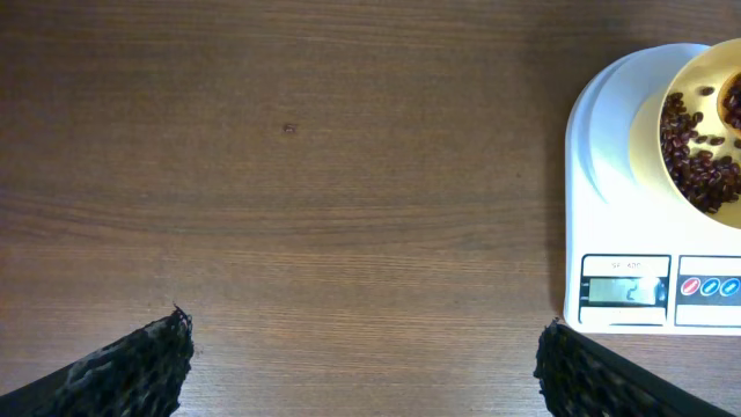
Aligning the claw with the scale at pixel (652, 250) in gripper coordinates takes 21.5 centimeters to the right and 8.2 centimeters down.
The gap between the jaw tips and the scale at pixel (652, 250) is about 28.7 centimeters.
